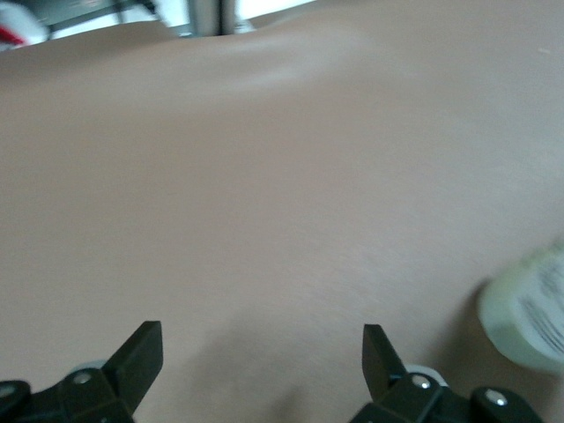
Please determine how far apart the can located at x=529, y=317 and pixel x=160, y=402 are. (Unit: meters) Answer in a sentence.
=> The distance separating the can located at x=529, y=317 and pixel x=160, y=402 is roughly 0.211 metres.
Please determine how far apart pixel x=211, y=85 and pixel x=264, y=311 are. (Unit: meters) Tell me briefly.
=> The distance separating pixel x=211, y=85 and pixel x=264, y=311 is roughly 0.204 metres.
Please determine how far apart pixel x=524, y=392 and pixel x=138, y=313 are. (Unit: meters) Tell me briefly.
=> The distance separating pixel x=524, y=392 and pixel x=138, y=313 is roughly 0.244 metres.
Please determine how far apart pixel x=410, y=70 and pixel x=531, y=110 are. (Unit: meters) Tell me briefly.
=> The distance separating pixel x=410, y=70 and pixel x=531, y=110 is roughly 0.134 metres.
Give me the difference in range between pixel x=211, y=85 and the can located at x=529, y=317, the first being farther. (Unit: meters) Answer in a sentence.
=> The depth offset of pixel x=211, y=85 relative to the can located at x=529, y=317 is 0.109 metres.
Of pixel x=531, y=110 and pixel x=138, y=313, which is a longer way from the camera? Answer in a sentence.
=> As for pixel x=531, y=110 and pixel x=138, y=313, the farther away is pixel x=531, y=110.
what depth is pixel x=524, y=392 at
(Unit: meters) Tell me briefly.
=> The camera sees pixel x=524, y=392 at a depth of 0.213 metres.
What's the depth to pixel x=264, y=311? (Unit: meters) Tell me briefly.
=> Pixel x=264, y=311 lies at roughly 0.215 metres from the camera.
